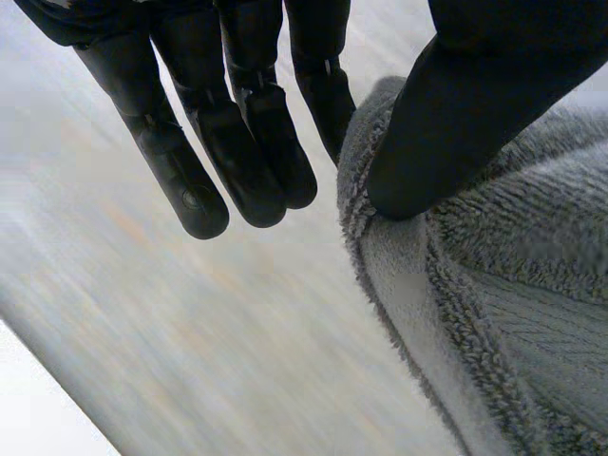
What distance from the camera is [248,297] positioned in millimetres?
525

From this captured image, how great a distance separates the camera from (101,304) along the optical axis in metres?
0.544

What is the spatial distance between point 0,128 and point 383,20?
64.3 cm

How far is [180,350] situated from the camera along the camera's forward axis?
1.716 feet

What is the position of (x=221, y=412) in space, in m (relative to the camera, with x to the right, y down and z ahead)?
(-0.113, 0.247, 0.504)

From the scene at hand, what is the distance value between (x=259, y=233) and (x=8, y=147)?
445 mm

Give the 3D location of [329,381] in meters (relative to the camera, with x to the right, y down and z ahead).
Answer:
(0.032, 0.201, 0.497)

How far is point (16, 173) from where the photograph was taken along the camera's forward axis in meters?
0.593

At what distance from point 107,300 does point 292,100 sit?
0.405 meters

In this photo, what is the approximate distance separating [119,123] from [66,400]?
0.415m

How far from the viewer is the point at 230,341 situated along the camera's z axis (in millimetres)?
518

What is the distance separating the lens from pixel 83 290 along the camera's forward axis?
0.550 m

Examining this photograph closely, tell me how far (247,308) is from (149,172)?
0.258 m

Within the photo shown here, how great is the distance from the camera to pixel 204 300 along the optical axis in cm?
53.1

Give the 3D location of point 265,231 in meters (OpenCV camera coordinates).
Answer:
(-0.057, 0.000, 0.538)

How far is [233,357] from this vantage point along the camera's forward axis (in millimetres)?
514

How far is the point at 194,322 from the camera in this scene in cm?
52.7

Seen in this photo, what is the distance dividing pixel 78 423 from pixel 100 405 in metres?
0.031
